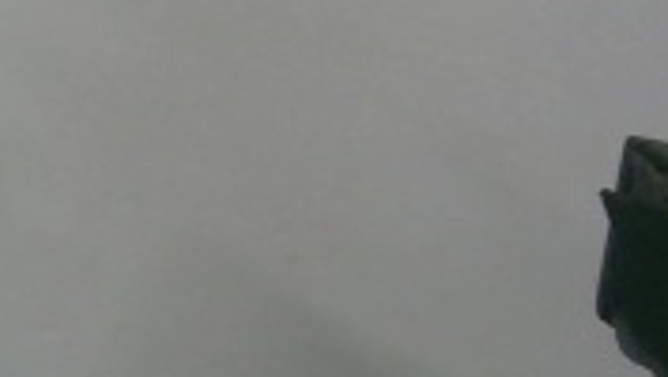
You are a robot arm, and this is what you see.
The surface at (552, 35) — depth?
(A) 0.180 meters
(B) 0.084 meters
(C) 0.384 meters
(A) 0.180 meters
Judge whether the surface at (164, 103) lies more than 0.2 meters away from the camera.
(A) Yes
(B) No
(B) No
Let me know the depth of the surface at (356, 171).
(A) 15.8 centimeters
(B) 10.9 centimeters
(A) 15.8 centimeters
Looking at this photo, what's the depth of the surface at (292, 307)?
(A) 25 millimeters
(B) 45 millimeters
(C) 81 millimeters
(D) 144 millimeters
(D) 144 millimeters
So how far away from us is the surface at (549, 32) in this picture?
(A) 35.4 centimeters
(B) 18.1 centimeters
(B) 18.1 centimeters
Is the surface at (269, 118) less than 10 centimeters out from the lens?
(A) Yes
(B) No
(B) No
